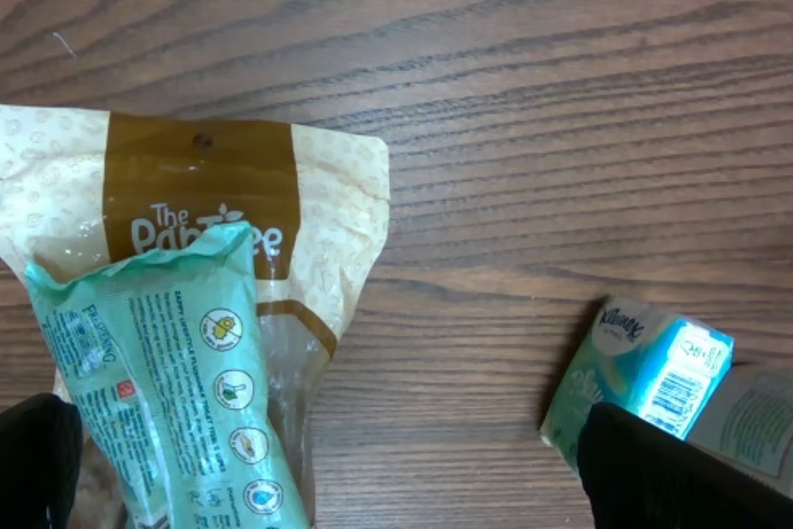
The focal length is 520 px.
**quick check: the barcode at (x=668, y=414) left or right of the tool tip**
right

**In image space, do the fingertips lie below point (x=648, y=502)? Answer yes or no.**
No.

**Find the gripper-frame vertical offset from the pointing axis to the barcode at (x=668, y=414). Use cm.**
down 6.9

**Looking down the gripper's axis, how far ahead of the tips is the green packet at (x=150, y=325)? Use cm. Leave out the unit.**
6.0

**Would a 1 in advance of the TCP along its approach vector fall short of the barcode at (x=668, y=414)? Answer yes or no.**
Yes.

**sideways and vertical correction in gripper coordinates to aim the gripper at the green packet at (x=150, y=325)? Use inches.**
left 2.0 / down 0.8

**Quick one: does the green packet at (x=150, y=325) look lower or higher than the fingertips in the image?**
Higher.

